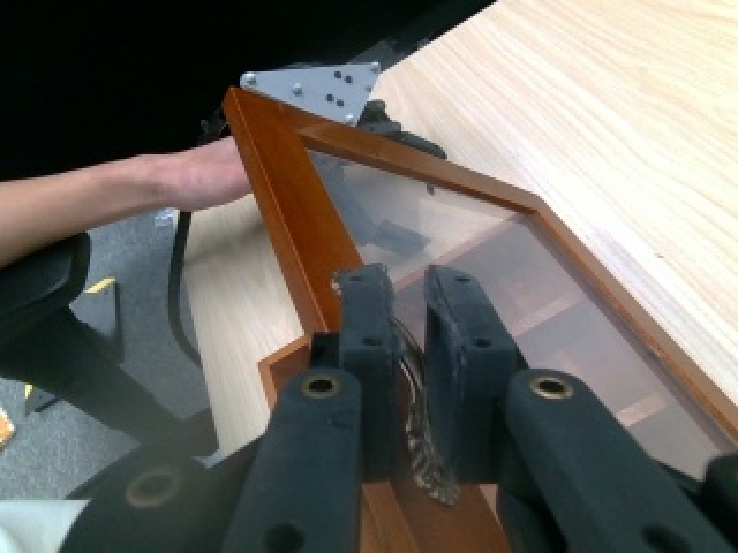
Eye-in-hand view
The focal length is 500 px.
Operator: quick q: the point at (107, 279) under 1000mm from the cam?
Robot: no
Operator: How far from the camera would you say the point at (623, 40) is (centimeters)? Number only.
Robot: 41.9
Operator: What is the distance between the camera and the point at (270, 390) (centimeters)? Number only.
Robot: 30.5
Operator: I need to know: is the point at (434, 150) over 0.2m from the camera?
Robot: yes
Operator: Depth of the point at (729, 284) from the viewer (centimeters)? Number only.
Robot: 29.2
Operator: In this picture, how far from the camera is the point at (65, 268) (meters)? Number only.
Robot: 0.383
